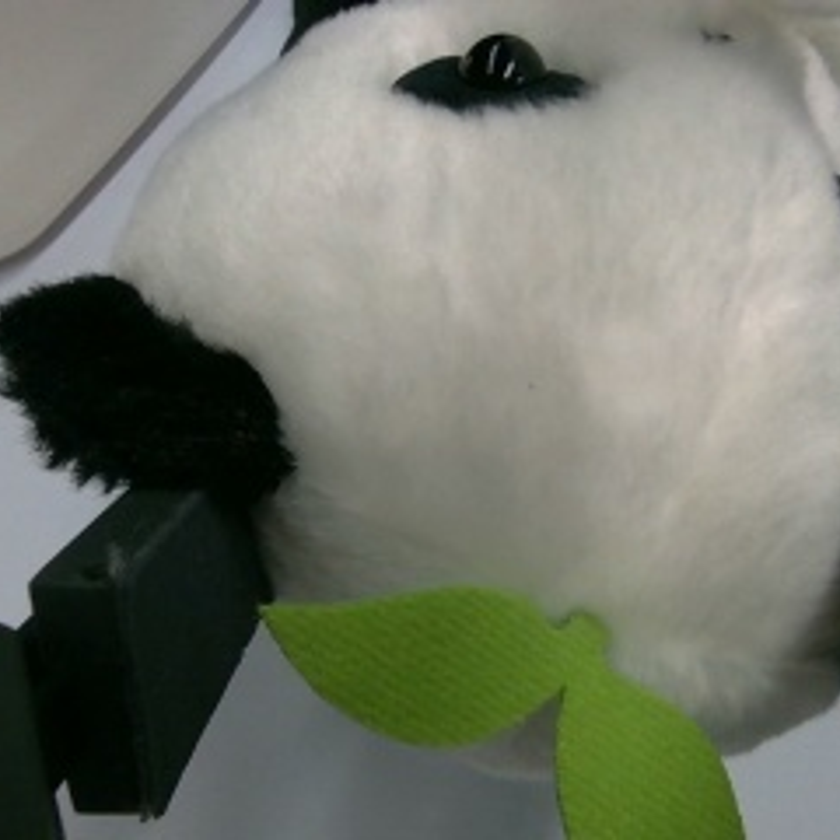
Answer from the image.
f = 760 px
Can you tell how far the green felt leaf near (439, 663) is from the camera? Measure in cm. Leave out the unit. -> 7.6
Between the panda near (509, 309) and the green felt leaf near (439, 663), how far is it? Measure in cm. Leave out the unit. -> 3.6
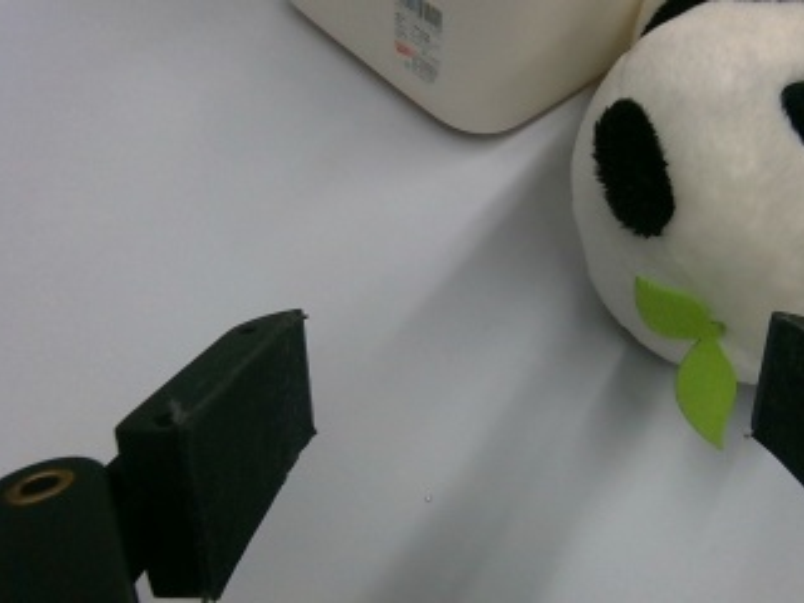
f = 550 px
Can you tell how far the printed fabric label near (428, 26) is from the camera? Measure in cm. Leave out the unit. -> 22.0
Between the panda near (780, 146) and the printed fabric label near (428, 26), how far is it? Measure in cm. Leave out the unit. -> 14.4
